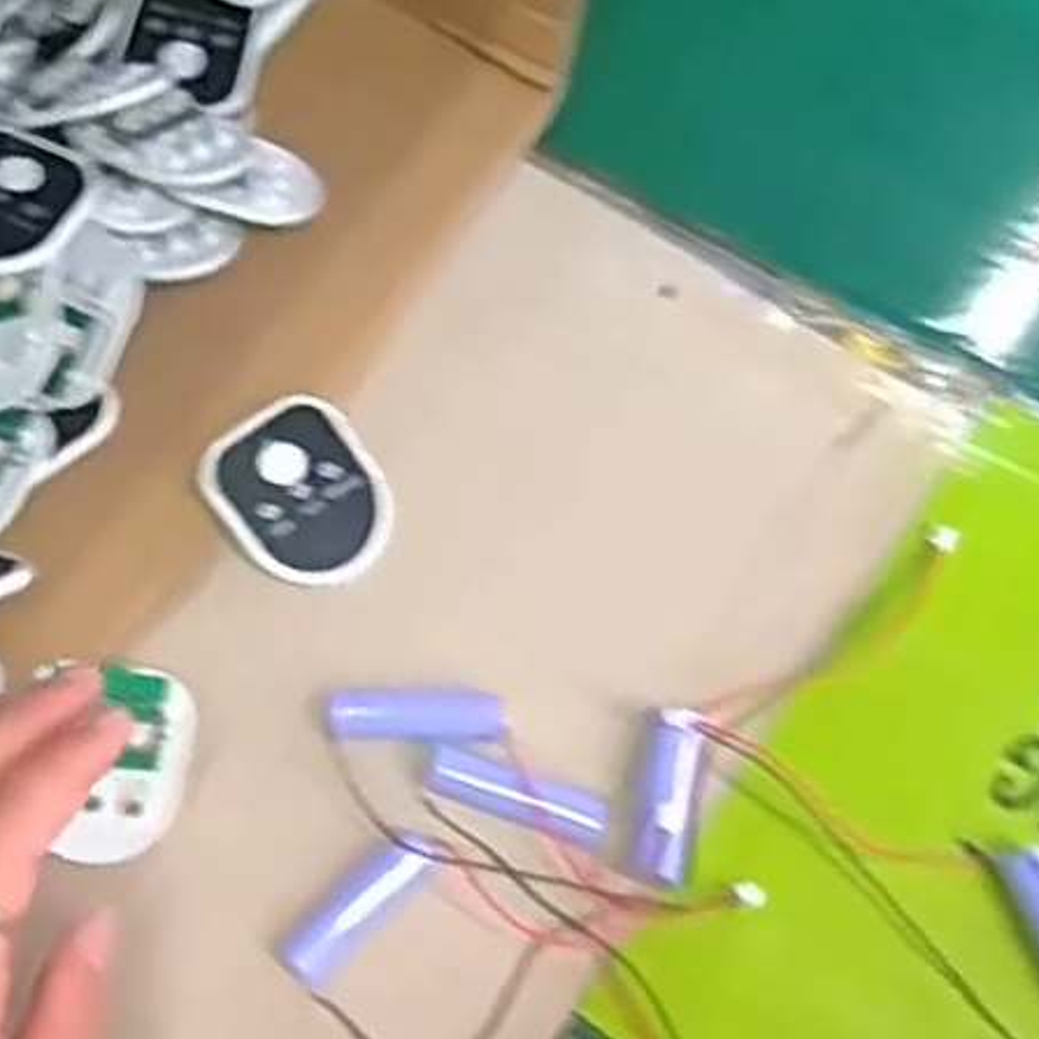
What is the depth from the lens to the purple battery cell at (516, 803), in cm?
41.9
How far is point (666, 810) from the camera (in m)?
0.406
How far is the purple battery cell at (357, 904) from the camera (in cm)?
40.9
